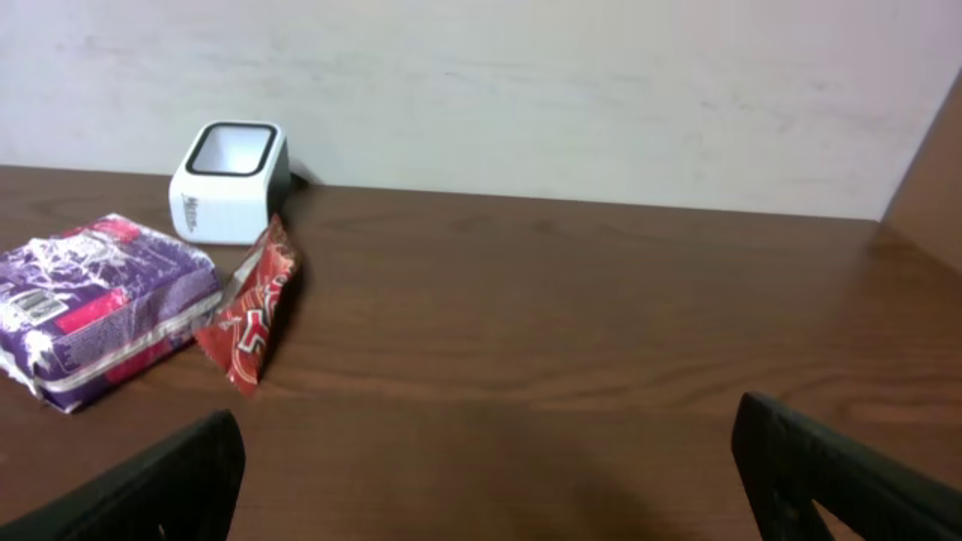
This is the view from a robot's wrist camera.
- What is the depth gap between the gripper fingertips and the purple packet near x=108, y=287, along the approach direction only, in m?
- The axial distance from the jaws to the purple packet near x=108, y=287 is 0.197 m.
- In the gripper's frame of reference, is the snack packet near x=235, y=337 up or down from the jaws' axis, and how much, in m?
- The up/down move of the end effector in its own frame that lines it up with the snack packet near x=235, y=337 is 0.101 m down.
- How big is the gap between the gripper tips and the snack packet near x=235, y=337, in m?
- Distance from the fingertips to the snack packet near x=235, y=337: 0.273 m.
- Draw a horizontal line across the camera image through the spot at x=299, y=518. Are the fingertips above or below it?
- The fingertips appear above the spot at x=299, y=518 in the camera image.
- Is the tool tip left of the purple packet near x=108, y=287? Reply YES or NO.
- NO
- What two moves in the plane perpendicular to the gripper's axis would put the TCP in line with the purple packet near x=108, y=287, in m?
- To line the gripper up with the purple packet near x=108, y=287 in its own frame, it should move 0.232 m left and 0.065 m down.
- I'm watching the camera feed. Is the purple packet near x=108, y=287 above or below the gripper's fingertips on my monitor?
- In the image, the purple packet near x=108, y=287 is above the gripper's fingertips.
